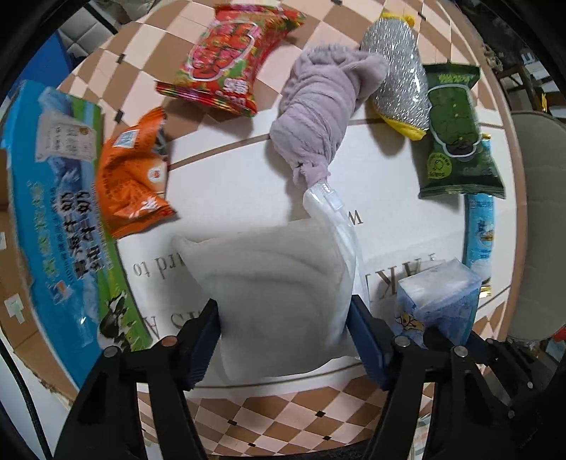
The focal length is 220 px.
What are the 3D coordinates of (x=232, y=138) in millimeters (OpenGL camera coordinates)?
(-38, 74, -142)

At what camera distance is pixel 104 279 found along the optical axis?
0.429 feet

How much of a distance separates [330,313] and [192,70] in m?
0.177

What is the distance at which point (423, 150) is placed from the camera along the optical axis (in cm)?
14.4

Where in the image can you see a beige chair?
(538, 219)

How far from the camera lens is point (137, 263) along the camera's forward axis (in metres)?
0.158

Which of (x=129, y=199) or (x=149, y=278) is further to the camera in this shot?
(x=149, y=278)

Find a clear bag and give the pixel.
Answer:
(269,280)

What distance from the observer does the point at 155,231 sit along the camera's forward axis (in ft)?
0.502

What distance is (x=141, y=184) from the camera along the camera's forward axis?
13.4 centimetres

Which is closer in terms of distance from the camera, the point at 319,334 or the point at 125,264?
the point at 319,334

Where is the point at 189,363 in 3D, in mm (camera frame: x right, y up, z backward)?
(-36, -46, -65)

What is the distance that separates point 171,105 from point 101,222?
11.5 cm

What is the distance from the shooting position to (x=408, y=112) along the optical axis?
0.115 meters

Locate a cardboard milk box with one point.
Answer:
[53,219]

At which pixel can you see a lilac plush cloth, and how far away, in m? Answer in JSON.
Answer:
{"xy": [322, 106], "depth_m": 0.112}

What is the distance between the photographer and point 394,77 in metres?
0.102

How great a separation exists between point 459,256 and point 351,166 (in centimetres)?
14.3

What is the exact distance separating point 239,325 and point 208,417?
0.709 feet

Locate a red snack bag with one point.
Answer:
(226,57)

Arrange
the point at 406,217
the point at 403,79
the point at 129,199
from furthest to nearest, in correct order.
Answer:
the point at 406,217
the point at 129,199
the point at 403,79

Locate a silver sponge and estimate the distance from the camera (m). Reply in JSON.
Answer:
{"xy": [396, 78], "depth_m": 0.102}

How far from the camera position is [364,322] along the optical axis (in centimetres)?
9.0
